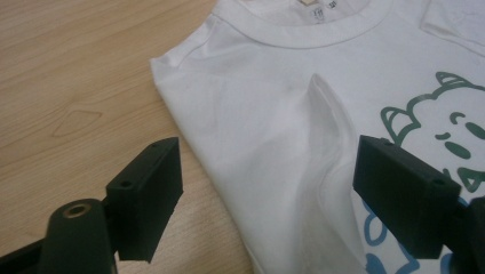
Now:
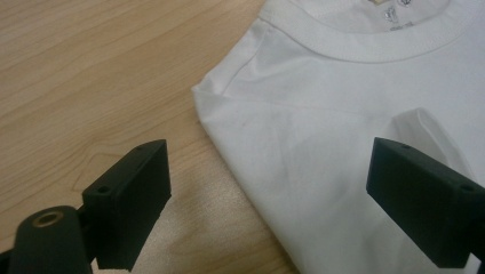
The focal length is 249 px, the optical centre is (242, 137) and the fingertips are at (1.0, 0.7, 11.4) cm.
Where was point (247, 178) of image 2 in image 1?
[185, 125]
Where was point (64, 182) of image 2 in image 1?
[47, 130]
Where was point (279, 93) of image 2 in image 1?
[221, 67]
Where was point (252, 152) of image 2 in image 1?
[192, 108]
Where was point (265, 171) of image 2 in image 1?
[199, 120]
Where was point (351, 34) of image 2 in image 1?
[282, 27]
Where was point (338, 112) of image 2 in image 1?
[264, 83]
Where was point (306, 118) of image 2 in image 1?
[238, 85]
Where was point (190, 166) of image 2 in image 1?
[146, 121]
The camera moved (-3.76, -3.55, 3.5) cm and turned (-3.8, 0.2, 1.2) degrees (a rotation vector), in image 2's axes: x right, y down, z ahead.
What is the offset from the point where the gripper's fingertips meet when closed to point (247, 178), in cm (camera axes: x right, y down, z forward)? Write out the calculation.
Same point in image 1: (185, 125)
Lens distortion: small
With the camera's turn undone = (185, 125) rotated by (3.8, -0.2, -1.2) degrees = (183, 110)
Parallax in y = 110 - 178 = -68 px
Pixels from centre = 110 - 137 = -27 px
Depth = (focal length × move down - pixels from centre × move ahead) / parallax = (249 × (-3.55) - (-27) × 3.5) / (-68) = (-883.95 - (-94.5)) / (-68) = -789.45 / (-68) = 11.6 cm
Right of the camera = (x - centre x) × depth / focal length = (247 - 242) × 11.6 / 249 = 0.2 cm
Down from the camera = (y - centre y) × depth / focal length = (178 - 137) × 11.6 / 249 = 1.9 cm
Offset = (right, down, depth) - fingertips = (0.2, 1.9, 11.6) - (1.0, 0.7, 11.4) = (-0.8, 1.2, 0.2) cm
Between the fingers? maybe
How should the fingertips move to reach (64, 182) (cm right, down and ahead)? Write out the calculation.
Same point in image 1: (47, 130)
Lens distortion: small
With the camera's turn undone = (47, 130) rotated by (3.8, -0.2, -1.2) degrees = (45, 118)
Parallax in y = 118 - 182 = -64 px
Pixels from centre = 118 - 137 = -19 px
Depth = (focal length × move down - pixels from centre × move ahead) / parallax = (249 × (-3.55) - (-19) × 3.5) / (-64) = (-883.95 - (-66.5)) / (-64) = -817.45 / (-64) = 12.8 cm
Right of the camera ≈ -9.3 cm
Down from the camera ≈ 2.3 cm
Offset = (right, down, depth) - fingertips = (-9.3, 2.3, 12.8) - (1.0, 0.7, 11.4) = (-10.3, 1.6, 1.4) cm
Between the fingers? no
